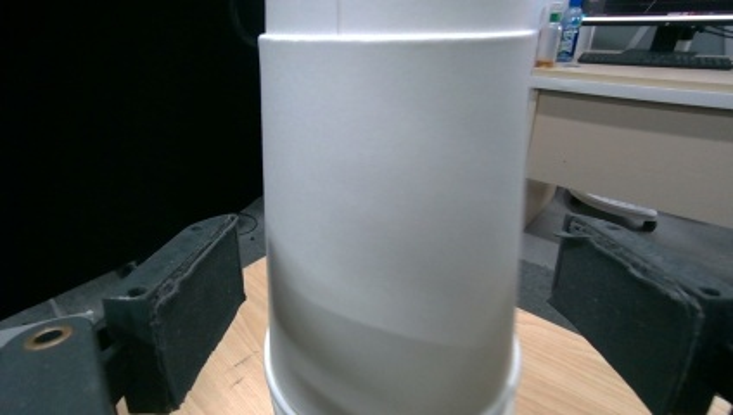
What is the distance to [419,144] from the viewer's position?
0.254 ft

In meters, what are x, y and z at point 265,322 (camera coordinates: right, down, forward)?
(-0.130, 0.150, 0.486)

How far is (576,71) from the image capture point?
1279mm

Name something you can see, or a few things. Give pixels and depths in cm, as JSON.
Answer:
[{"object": "keyboard", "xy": [657, 57], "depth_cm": 133.4}]

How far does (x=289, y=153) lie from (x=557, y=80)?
1.413 meters

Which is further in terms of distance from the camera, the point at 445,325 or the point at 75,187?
the point at 75,187

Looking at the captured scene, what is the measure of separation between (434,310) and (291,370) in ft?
0.162

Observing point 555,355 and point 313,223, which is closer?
point 313,223

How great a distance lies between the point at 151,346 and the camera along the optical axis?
0.063 metres

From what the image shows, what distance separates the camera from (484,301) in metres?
0.095

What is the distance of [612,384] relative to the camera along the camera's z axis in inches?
15.37

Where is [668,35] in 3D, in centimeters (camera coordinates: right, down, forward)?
(114.9, -65.3, 141.8)

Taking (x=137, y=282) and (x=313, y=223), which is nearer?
(x=137, y=282)

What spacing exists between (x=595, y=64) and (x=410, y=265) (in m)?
1.623

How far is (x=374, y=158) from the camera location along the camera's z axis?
0.259 feet

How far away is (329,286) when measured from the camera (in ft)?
0.302

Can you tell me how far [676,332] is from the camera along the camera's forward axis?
0.063 meters
